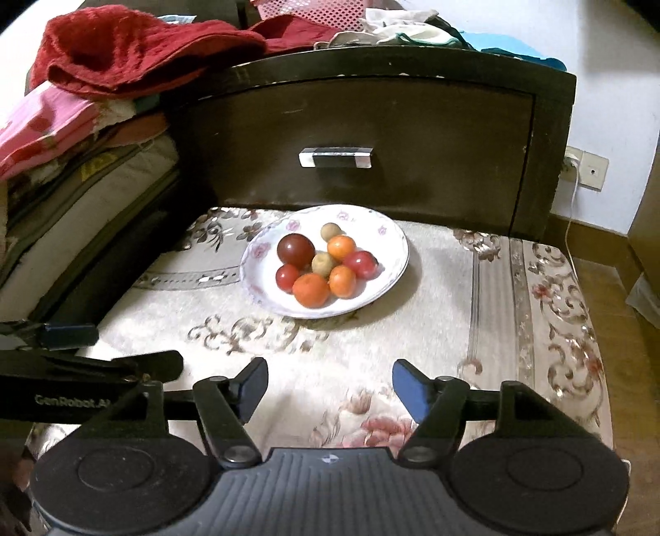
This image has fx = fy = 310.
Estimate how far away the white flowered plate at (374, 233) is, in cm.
32.5
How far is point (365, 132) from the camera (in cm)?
31.7
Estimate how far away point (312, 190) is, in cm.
40.1
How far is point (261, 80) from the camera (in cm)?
29.8
